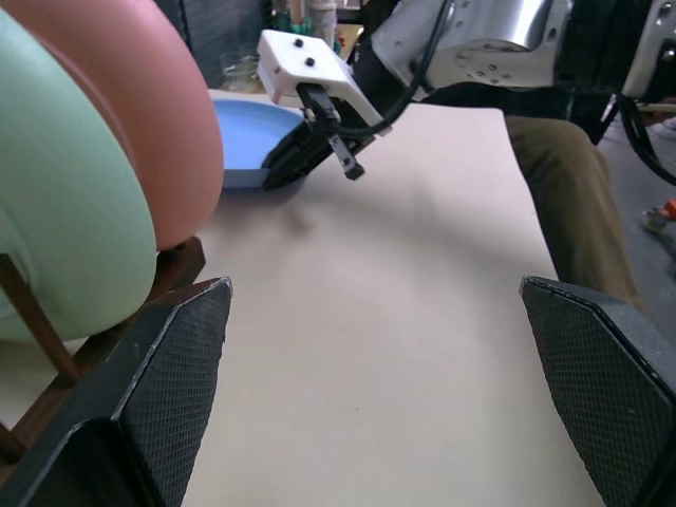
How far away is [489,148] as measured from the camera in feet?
1.551

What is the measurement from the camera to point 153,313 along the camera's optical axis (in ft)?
0.245

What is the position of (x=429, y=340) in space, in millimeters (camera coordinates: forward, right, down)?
(246, 52, 49)

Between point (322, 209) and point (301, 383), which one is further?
point (322, 209)

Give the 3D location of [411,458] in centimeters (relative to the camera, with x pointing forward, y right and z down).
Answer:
(19.0, 3.2, 9.2)

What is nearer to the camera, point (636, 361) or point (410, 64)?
point (636, 361)

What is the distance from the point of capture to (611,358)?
6.8 cm

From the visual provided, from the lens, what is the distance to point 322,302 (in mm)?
269

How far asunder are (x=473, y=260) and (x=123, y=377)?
0.280 m

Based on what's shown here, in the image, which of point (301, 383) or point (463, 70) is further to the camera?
point (463, 70)

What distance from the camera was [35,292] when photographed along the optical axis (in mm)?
150

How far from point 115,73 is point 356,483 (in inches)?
7.64

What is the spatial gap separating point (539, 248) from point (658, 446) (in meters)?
0.289

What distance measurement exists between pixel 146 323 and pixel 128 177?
0.090 meters

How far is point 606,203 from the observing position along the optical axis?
65.2 cm

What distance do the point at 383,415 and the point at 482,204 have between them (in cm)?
23.3

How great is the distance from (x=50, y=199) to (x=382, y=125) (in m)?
0.208

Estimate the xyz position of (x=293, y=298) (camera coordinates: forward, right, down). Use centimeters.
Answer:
(27.0, -3.0, 2.6)

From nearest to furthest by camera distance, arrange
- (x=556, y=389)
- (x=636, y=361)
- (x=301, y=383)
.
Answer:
(x=636, y=361)
(x=556, y=389)
(x=301, y=383)

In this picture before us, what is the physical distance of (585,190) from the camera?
2.144ft

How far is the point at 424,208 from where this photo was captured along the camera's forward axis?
36.2 centimetres

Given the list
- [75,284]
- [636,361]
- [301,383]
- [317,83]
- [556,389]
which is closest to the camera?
[636,361]

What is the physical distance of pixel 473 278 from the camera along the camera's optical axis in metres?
0.293
